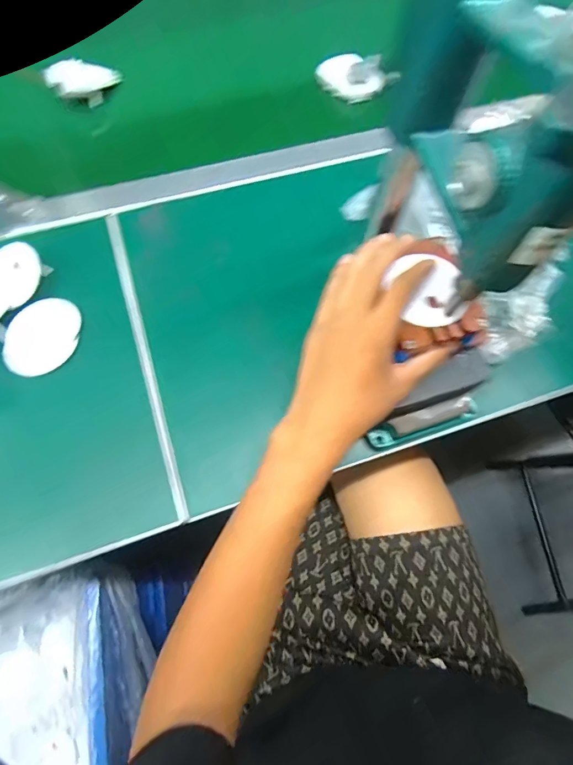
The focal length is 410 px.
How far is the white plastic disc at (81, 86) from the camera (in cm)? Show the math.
Endpoints: (44, 69), (111, 89)
Real span: about 9.0 cm
Span in pixels = sqrt((111 - 44)^2 + (89 - 69)^2) = 70 px
Depth = focal length * real span / span in pixels = 410 * 9.0 / 70 = 52.7 cm
